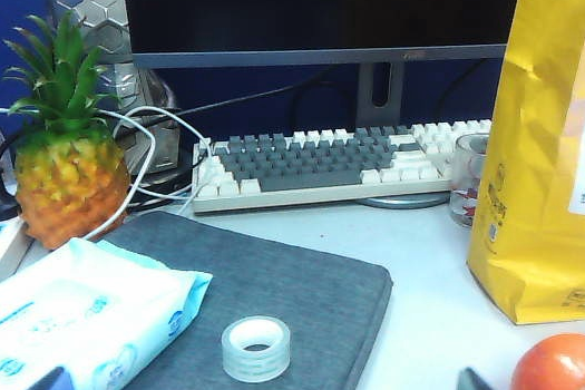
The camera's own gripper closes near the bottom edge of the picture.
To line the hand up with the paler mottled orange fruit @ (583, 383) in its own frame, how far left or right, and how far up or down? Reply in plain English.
Go 152 mm to the right and 149 mm down.
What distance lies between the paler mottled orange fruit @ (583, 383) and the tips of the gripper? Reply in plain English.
243 mm.
